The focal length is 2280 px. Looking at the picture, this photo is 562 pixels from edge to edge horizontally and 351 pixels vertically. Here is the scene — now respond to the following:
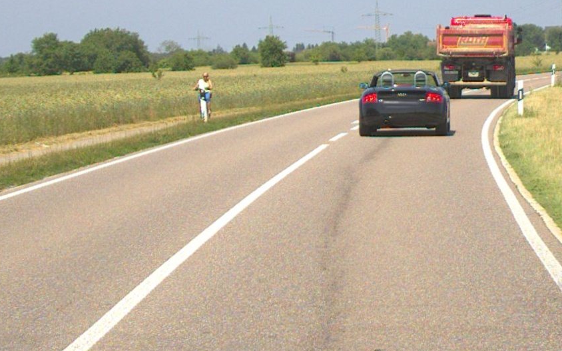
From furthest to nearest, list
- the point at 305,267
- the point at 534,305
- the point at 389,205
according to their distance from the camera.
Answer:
the point at 389,205 → the point at 305,267 → the point at 534,305

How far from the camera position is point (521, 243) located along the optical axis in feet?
62.7

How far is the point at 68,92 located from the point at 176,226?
50975 mm

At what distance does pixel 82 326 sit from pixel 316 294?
232cm

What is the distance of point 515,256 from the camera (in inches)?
700

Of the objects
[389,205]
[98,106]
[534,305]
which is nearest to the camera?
[534,305]

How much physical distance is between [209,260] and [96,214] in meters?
5.36

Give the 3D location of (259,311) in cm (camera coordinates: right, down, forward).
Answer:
(-13, 83, 1407)

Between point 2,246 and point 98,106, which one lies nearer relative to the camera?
point 2,246

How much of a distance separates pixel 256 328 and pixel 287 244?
598cm

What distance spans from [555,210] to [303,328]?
34.2 feet

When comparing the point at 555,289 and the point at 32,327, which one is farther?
the point at 555,289

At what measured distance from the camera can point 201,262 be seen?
17.5 meters

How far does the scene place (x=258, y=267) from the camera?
17.0m

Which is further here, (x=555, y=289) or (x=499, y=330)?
(x=555, y=289)

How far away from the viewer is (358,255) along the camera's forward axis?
18.0 meters

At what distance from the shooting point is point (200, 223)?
71.1ft

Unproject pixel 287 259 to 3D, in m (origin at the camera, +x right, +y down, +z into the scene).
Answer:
(0.05, 0.64, 17.71)

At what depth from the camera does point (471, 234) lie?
1993 cm

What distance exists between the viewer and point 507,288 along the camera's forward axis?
50.4ft

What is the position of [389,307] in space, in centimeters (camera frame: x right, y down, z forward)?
(68, 82, 1425)

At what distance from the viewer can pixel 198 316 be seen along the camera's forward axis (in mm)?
13798

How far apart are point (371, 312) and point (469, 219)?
25.9ft
